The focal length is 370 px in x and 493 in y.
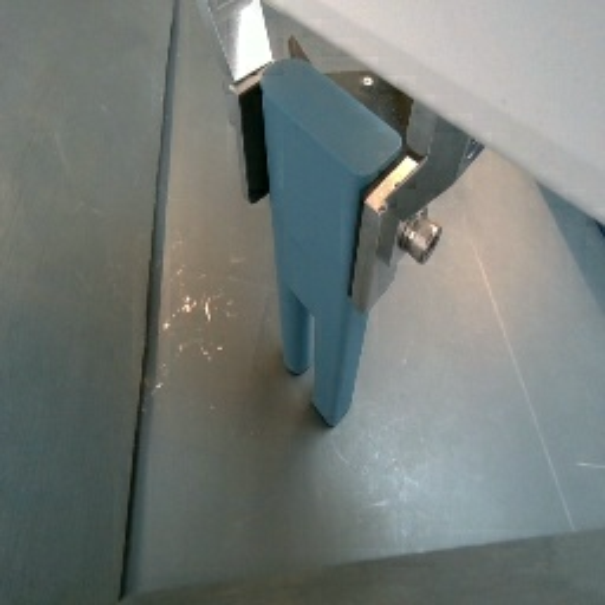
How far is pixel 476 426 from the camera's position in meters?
0.233

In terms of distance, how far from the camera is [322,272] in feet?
0.484

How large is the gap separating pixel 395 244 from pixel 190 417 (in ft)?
0.551

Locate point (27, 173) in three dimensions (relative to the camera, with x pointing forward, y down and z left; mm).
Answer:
(221, -58, 163)

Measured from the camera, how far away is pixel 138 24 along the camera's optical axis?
351mm

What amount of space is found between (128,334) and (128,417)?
41 mm

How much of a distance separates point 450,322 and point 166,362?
0.653ft

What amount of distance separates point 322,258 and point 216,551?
5.60 inches

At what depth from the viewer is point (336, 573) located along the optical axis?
0.198m

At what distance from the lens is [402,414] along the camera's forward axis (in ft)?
0.773

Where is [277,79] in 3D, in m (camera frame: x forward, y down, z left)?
(0.126, -0.057, 0.006)

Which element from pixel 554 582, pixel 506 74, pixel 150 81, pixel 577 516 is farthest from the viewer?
pixel 150 81

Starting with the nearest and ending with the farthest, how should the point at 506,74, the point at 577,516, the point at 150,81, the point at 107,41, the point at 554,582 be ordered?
the point at 506,74, the point at 554,582, the point at 577,516, the point at 107,41, the point at 150,81

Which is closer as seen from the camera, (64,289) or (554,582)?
(554,582)

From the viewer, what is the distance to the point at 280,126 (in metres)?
0.125

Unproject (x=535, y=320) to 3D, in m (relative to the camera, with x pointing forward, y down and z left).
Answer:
(0.265, 0.010, -0.174)

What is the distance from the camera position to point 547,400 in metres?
0.241

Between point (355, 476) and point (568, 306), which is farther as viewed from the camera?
point (568, 306)

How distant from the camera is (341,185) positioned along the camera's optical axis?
11.3cm

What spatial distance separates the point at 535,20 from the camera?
2.25 inches

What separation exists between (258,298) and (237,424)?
0.071m

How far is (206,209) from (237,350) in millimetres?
101

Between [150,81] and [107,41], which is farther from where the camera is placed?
[150,81]
